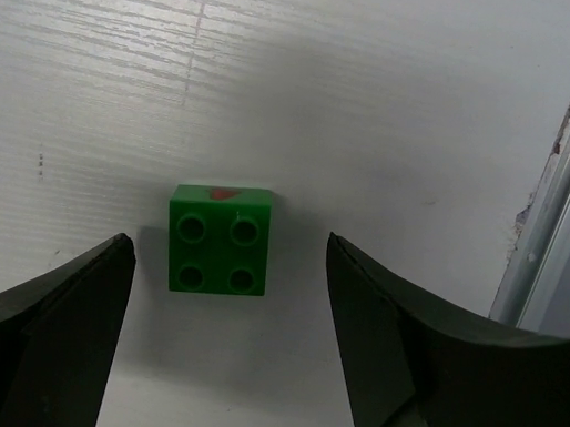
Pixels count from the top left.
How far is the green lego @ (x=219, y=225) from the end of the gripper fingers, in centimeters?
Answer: 1.6 centimetres
